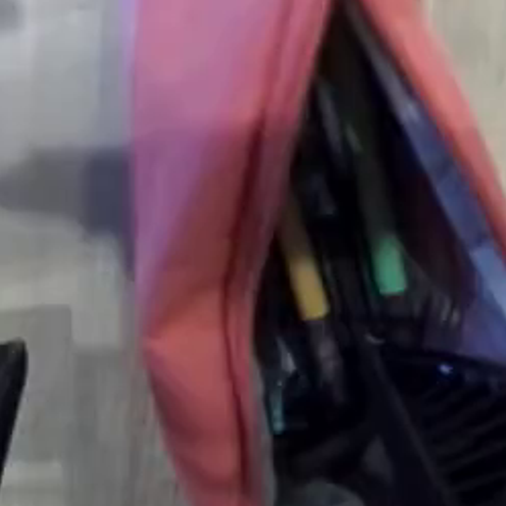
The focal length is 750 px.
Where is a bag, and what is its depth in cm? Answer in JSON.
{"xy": [286, 49], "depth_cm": 17.2}
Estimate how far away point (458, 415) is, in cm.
14.9
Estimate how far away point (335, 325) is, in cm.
25.1
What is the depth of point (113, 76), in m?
0.263
